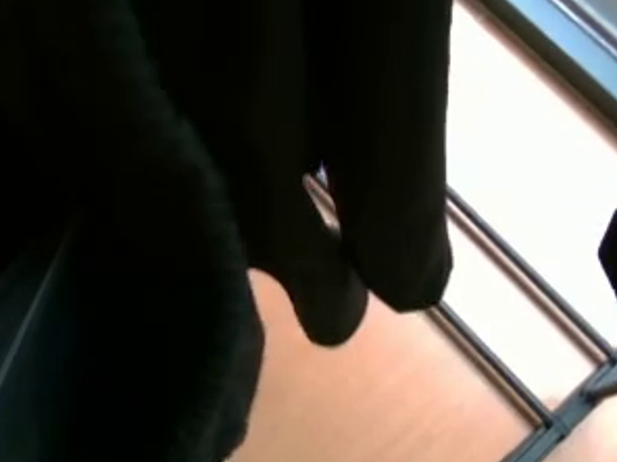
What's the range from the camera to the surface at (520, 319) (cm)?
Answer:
around 116.6 cm
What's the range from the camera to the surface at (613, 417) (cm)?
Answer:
around 110.8 cm
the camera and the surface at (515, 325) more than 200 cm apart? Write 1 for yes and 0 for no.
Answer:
0
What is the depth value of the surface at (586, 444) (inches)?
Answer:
around 43.0 in
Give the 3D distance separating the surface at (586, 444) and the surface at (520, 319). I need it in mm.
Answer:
around 230 mm
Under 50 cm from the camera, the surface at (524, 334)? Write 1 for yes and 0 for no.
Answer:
0
